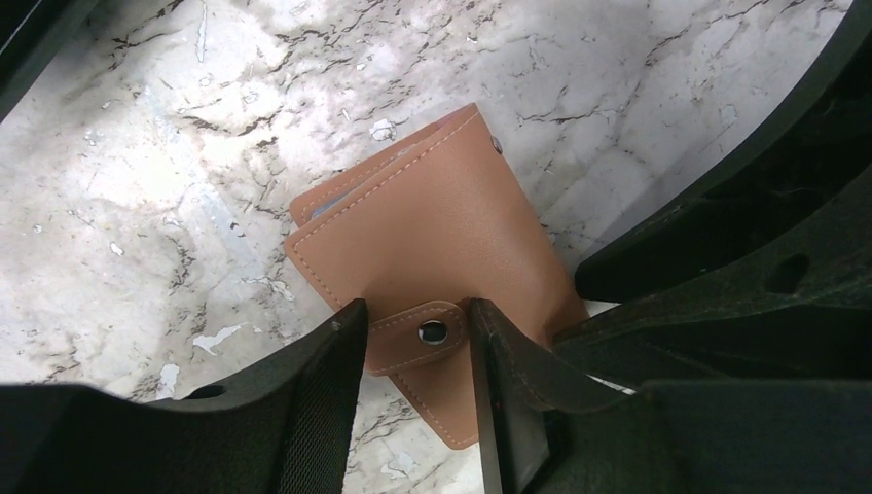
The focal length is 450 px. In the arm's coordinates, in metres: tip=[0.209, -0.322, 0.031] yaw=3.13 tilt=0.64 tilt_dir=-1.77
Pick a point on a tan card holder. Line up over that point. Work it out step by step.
Tan card holder: pixel (419, 239)
Going straight down, the gripper lands at: (418, 308)
Gap right in the image ≈ 0.001 m
Gap up in the image ≈ 0.024 m
Image right, in the arm's axes = (cos(yaw), sin(yaw)) = (cos(3.13), sin(3.13)) = (-1.000, 0.012)
Image up, in the arm's axes = (-sin(yaw), cos(yaw)) = (-0.012, -1.000)
Move = gap right × image right + gap up × image up = 0.001 × (-1.000, 0.012) + 0.024 × (-0.012, -1.000) = (-0.001, -0.024) m
New position = tip + move = (0.209, -0.322) + (-0.001, -0.024) = (0.208, -0.346) m
Distance to move = √((-0.001)² + (-0.024)²) = 0.024 m
Lined up to begin with (within 0.02 m)? 0.024 ≥ 0.02, so no
